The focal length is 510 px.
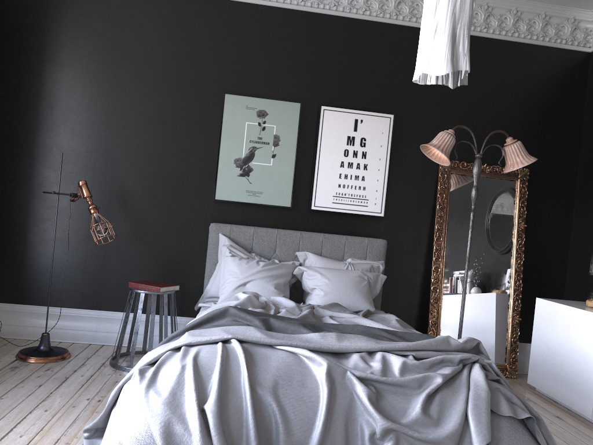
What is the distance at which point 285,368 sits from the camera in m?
2.64

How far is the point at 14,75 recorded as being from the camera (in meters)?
4.92

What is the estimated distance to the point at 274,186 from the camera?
5.17 meters

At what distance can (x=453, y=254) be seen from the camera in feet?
17.5

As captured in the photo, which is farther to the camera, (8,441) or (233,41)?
(233,41)

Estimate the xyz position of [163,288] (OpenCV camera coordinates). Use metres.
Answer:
(-1.14, 0.48, 4.41)

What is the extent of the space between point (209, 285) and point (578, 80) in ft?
14.7

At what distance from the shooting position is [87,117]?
5.00 meters

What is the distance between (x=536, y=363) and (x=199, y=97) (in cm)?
416

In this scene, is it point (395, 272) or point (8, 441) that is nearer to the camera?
point (8, 441)

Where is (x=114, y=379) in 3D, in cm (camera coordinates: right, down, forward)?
(-144, 116, 406)

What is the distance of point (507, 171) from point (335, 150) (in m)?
1.65

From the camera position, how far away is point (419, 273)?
17.7 feet

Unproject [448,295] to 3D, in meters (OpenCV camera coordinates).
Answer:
(1.57, 0.65, 5.30)

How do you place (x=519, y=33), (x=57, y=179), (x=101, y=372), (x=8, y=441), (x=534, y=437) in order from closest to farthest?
(x=534, y=437) → (x=8, y=441) → (x=101, y=372) → (x=57, y=179) → (x=519, y=33)

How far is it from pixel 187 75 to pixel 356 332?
3.21 metres

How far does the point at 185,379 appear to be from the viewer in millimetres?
2520

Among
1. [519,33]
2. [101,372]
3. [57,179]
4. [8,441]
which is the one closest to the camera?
[8,441]

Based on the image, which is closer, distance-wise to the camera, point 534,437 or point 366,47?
point 534,437

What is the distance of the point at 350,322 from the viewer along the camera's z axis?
12.0 ft

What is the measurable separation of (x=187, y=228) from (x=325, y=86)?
2013 millimetres

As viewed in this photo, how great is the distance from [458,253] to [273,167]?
2.11 meters

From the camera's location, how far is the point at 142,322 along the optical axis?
16.7 ft
